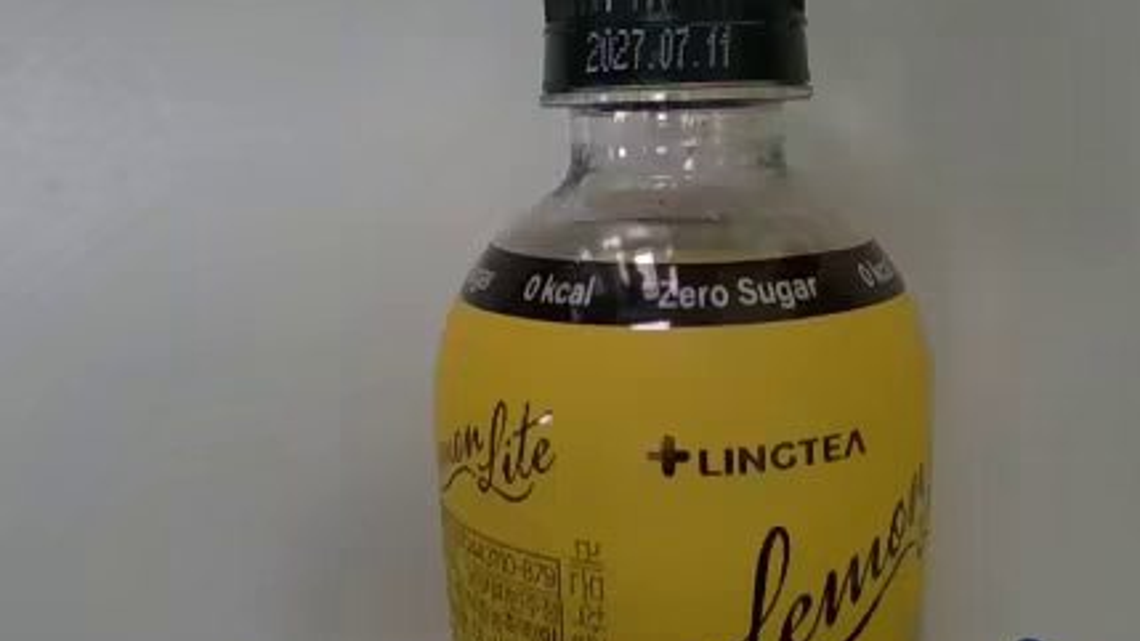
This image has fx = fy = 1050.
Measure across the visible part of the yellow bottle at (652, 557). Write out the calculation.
True size ≈ 5.8 cm
Edges: (445, 557), (923, 557)
Size in the image = 923 - 445 = 478 px
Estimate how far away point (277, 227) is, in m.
0.165
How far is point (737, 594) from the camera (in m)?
0.110
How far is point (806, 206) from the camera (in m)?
0.121
